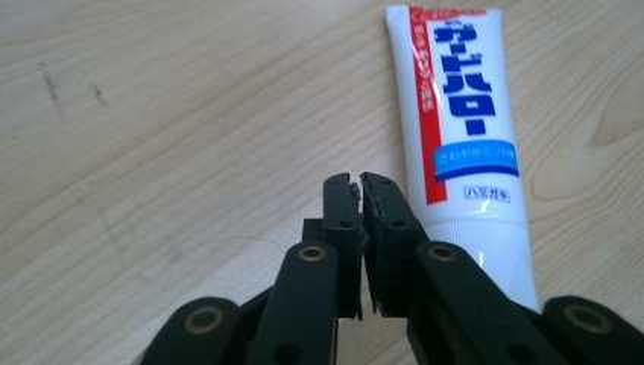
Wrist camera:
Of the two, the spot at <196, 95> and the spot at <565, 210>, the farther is the spot at <196, 95>.
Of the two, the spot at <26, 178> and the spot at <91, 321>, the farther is the spot at <26, 178>.
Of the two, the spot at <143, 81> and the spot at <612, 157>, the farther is the spot at <143, 81>.
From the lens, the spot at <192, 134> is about 16.4 cm away.
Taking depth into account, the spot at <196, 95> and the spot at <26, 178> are 9.0 cm apart.
